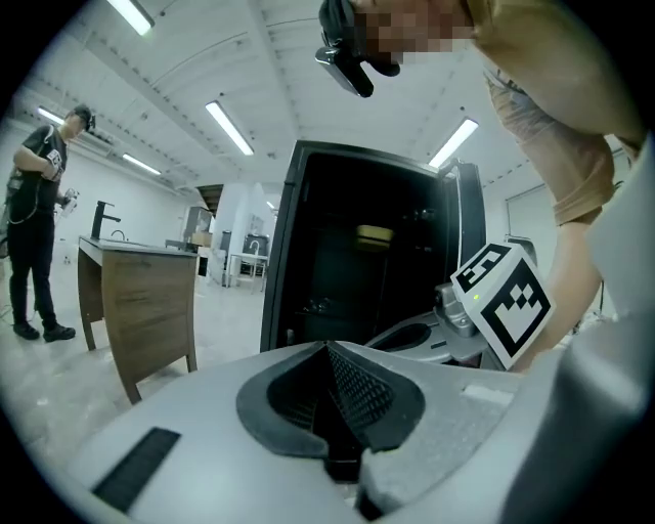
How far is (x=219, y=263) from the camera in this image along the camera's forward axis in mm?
3219

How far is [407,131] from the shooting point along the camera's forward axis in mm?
1728

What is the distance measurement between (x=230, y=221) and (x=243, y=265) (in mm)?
1341

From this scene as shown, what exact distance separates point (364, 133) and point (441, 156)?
1211 millimetres

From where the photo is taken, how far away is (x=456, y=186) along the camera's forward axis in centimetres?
26.0

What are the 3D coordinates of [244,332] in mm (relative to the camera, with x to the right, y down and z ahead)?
(-865, 731, 1443)

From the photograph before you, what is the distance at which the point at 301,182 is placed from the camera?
282mm

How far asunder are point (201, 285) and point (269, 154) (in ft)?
9.941

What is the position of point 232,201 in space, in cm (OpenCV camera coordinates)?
(-260.8, -174.6, 377.6)

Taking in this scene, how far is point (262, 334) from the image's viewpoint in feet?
0.902

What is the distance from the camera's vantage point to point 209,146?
89.47 inches

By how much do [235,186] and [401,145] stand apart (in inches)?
164.33

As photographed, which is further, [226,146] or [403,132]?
[226,146]

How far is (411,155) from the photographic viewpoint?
7.055 feet

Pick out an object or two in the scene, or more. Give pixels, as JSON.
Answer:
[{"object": "standing person", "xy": [36, 206]}, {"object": "wooden cabinet", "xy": [137, 297]}]

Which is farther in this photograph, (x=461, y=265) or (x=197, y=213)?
(x=197, y=213)

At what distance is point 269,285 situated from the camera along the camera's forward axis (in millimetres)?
275

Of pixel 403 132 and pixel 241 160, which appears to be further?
pixel 241 160
